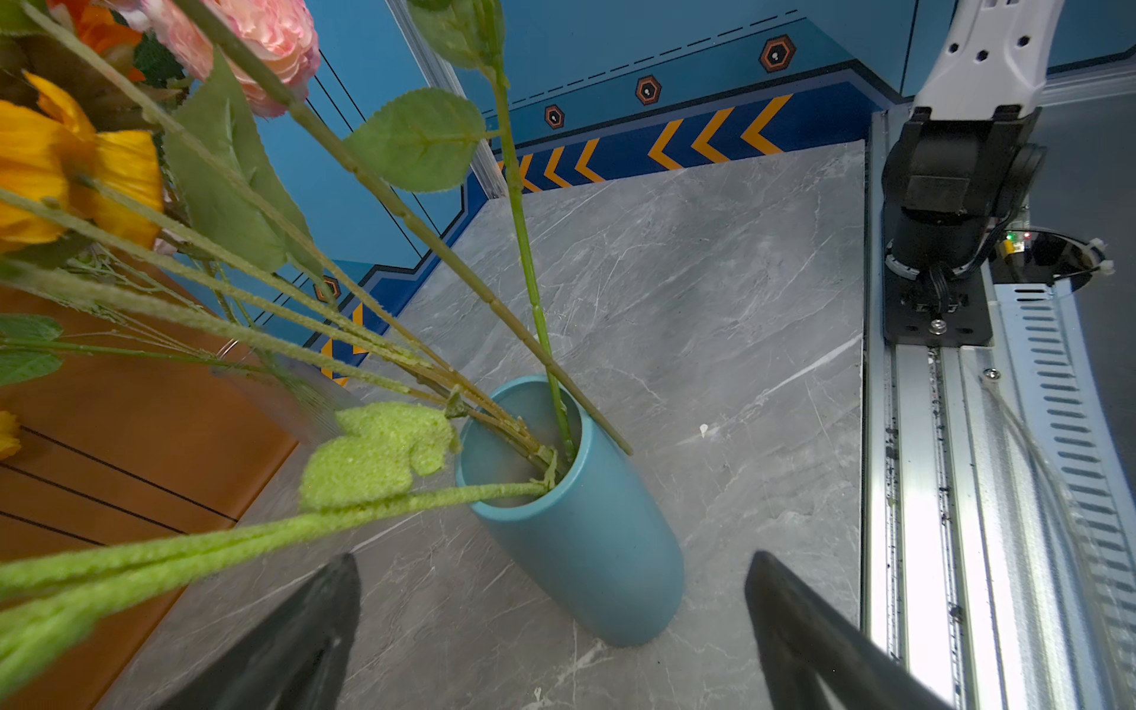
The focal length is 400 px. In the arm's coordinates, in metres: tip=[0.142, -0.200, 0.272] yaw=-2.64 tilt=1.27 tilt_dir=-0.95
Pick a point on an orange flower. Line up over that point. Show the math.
Orange flower: at (92, 156)
Where the gripper would land: (696, 702)
Offset right in the image: about -0.123 m
Offset up in the image: about 0.108 m
Image right, in the arm's axes = (cos(yaw), sin(yaw)) = (cos(-2.64), sin(-2.64)) = (-0.877, -0.481)
Image up, in the arm's axes = (-sin(yaw), cos(yaw)) = (0.481, -0.877)
Move = offset right * image right + offset up * image up = -0.123 * (-0.877, -0.481) + 0.108 * (0.481, -0.877) = (0.160, -0.036) m
Target = tip + move = (0.142, -0.200) + (0.160, -0.036) = (0.302, -0.236) m
Length of the move = sqrt(0.160^2 + (-0.036)^2) = 0.164 m
Already lined up (within 0.02 m)? 0.164 >= 0.02, so no
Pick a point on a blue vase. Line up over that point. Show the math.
Blue vase: at (589, 538)
Where the gripper would land: (696, 702)
Offset right in the image: about -0.016 m
Offset up in the image: about 0.042 m
Image right, in the arm's axes = (cos(yaw), sin(yaw)) = (cos(-2.64), sin(-2.64)) = (-0.877, -0.481)
Image up, in the arm's axes = (-sin(yaw), cos(yaw)) = (0.481, -0.877)
Move = offset right * image right + offset up * image up = -0.016 * (-0.877, -0.481) + 0.042 * (0.481, -0.877) = (0.034, -0.029) m
Target = tip + move = (0.142, -0.200) + (0.034, -0.029) = (0.176, -0.229) m
Length of the move = sqrt(0.034^2 + (-0.029)^2) = 0.045 m
Already lined up (within 0.02 m)? 0.045 >= 0.02, so no
